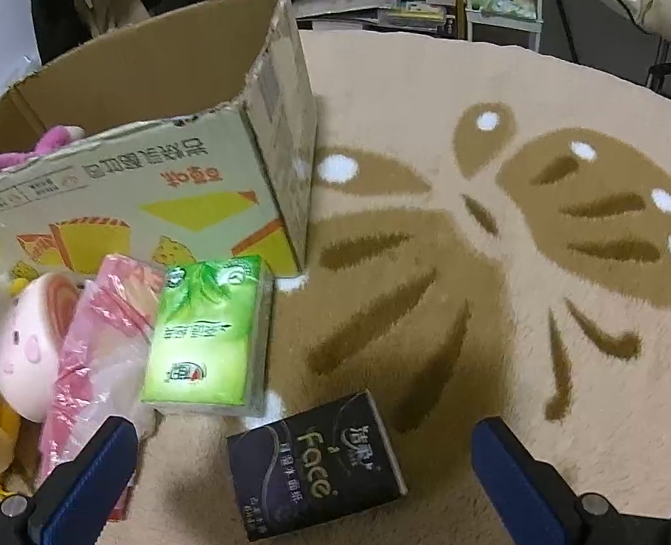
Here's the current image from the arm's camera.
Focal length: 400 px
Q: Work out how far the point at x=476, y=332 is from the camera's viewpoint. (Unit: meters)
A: 0.182 m.
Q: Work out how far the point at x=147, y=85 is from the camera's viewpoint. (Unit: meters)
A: 0.249 m.
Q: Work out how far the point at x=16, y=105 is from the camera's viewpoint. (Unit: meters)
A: 0.230 m.
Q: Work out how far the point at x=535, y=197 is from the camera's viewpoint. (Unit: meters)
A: 0.222 m.
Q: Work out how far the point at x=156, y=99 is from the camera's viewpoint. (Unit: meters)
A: 0.261 m.
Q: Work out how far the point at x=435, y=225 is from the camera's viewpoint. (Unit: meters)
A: 0.221 m.
